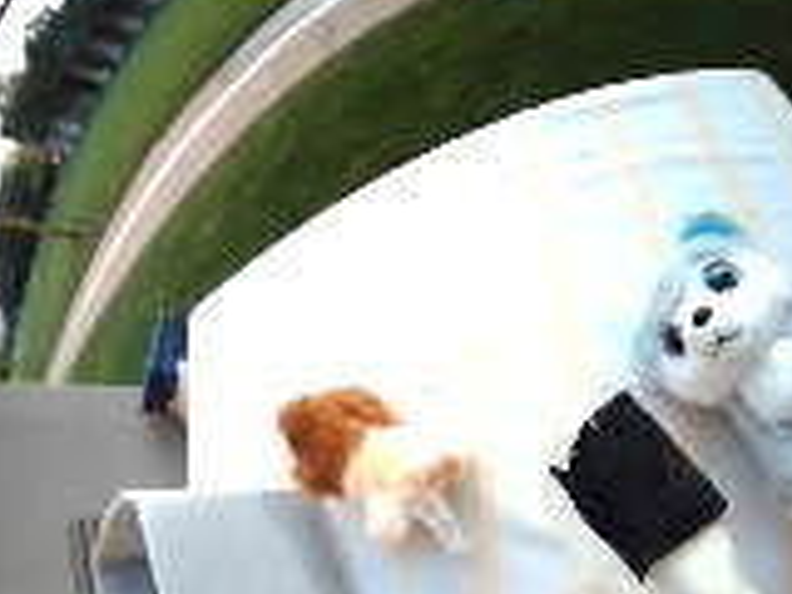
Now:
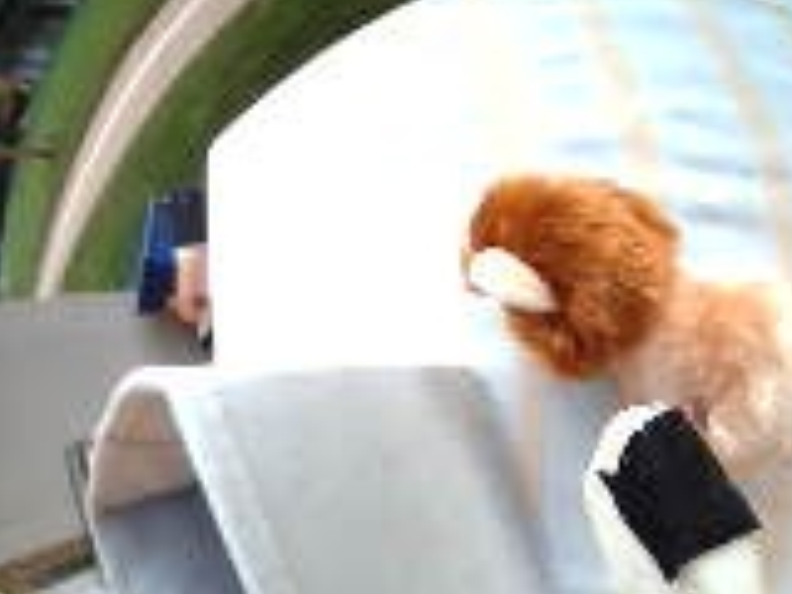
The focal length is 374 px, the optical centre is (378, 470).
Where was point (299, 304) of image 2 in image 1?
[234, 443]
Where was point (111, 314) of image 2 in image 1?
[118, 406]
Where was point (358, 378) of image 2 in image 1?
[218, 503]
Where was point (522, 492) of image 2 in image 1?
[339, 565]
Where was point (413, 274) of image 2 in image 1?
hidden
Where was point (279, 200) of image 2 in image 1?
[226, 371]
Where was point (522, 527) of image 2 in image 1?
[333, 585]
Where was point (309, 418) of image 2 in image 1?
[189, 520]
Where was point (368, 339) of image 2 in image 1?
[268, 470]
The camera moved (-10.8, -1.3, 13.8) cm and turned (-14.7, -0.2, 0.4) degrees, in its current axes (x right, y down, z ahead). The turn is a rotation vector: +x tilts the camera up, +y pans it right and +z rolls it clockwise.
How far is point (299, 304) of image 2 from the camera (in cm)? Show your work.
In image 1: (234, 443)
Lens distortion: too large to triangulate
Depth ≈ 26.1 cm
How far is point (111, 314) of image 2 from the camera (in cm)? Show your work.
In image 1: (118, 406)
Lens distortion: too large to triangulate
Depth ≈ 104.2 cm
